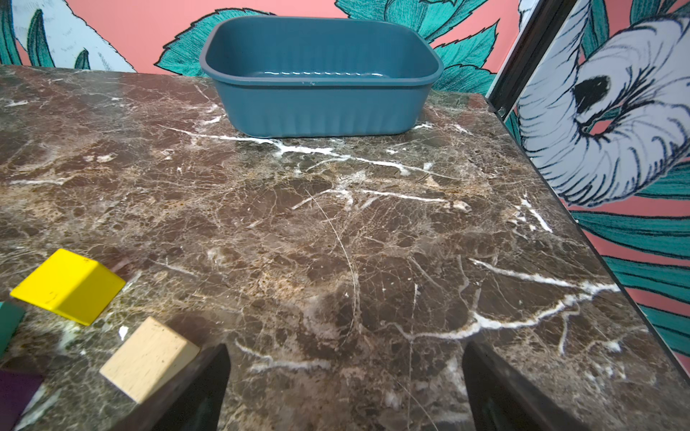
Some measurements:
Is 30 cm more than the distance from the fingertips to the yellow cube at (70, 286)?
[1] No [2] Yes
2
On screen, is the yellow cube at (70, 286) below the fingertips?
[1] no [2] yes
1
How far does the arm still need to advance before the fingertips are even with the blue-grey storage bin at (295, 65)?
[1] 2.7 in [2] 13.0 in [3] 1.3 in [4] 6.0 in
2
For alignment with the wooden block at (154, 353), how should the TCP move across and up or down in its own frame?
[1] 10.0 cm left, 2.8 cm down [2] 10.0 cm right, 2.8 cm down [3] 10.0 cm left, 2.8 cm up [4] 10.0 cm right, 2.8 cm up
1
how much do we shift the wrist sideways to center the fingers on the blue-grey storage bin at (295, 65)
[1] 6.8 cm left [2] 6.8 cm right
1
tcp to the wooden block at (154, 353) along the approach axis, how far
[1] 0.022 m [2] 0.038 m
1
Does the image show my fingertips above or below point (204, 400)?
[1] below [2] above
2
